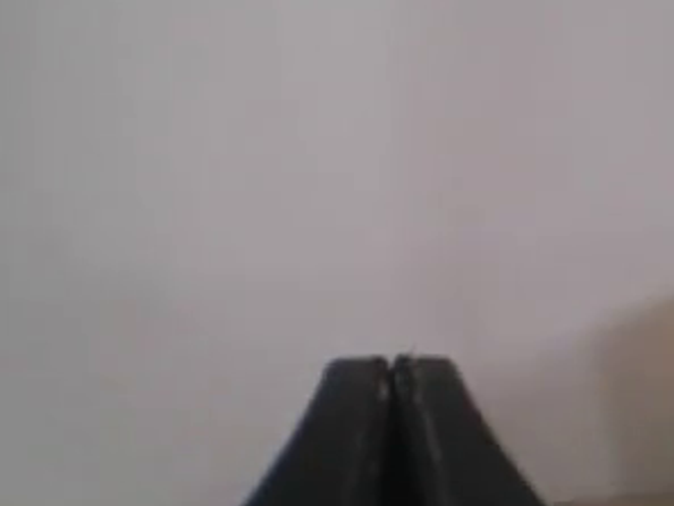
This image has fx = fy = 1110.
Does the surface at 577,391 lie beyond 34 inches of the camera? True or false? Answer: False
How much distance separates the camera from the surface at 563,80? Answer: 22.8 inches
Check whether the distance from the camera to the surface at 289,368 is below 10 inches. True or false? Answer: False
Tell me the distance from the viewpoint to the surface at 588,350. Answer: 24.7 inches
Quick check: how far is the surface at 588,350 from the surface at 114,477? Answer: 10.8 inches
Estimate the true distance between the surface at 289,368 and the surface at 563,80. Answer: 8.6 inches
What is the depth value of the surface at 307,334? Answer: 24.4 inches
